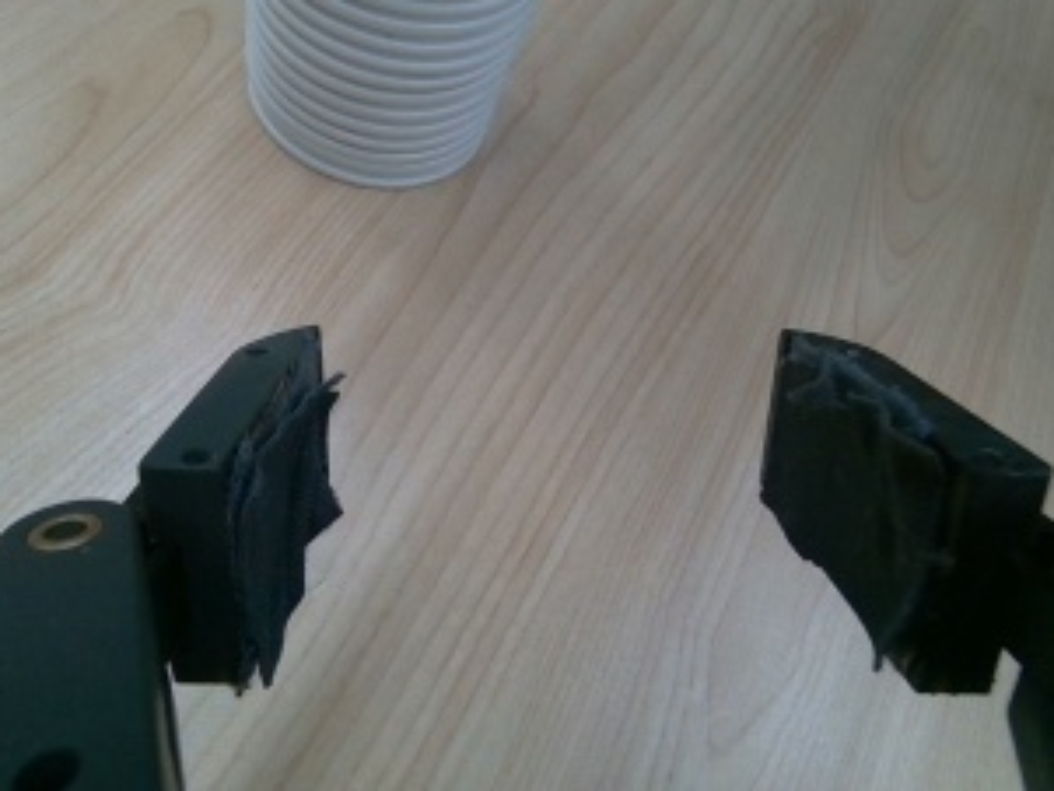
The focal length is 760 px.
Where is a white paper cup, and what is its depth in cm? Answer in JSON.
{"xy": [386, 29], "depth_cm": 16.6}
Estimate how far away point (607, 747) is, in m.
0.164
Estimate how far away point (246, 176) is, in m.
0.205
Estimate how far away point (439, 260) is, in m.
0.208
